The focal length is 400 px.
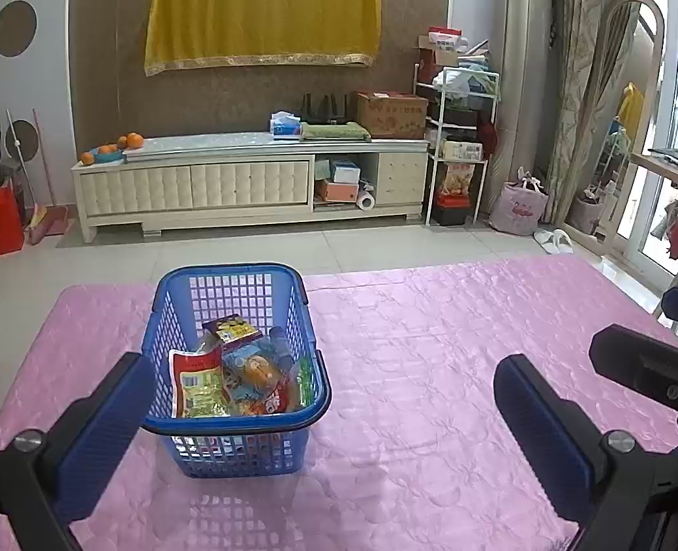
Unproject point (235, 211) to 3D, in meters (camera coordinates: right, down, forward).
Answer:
(-0.450, -0.277, 1.691)

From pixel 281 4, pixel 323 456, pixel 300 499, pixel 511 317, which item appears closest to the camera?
pixel 300 499

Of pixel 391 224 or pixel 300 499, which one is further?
pixel 391 224

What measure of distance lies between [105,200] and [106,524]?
1.555 meters

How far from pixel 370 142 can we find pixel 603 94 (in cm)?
137.7

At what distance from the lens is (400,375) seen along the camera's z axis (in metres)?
0.503

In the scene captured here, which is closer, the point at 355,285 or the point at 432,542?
the point at 432,542

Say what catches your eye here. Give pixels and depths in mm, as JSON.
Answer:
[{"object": "pink tablecloth", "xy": [414, 354], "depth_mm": 538}, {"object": "white TV cabinet", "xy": [251, 185], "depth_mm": 1659}, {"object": "blue plastic basket", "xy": [186, 309], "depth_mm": 475}]

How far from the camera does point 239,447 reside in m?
0.319

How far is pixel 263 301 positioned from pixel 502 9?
77.09 inches

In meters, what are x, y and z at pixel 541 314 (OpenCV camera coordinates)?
(0.348, 0.073, 0.624)

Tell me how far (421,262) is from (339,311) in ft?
3.461

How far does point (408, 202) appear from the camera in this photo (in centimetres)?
192.2

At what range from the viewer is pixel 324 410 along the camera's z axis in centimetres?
30.0

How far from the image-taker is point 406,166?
71.66 inches

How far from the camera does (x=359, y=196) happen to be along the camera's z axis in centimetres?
184.0

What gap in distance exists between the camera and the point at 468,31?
180.8 centimetres

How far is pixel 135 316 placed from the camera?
1.825 feet
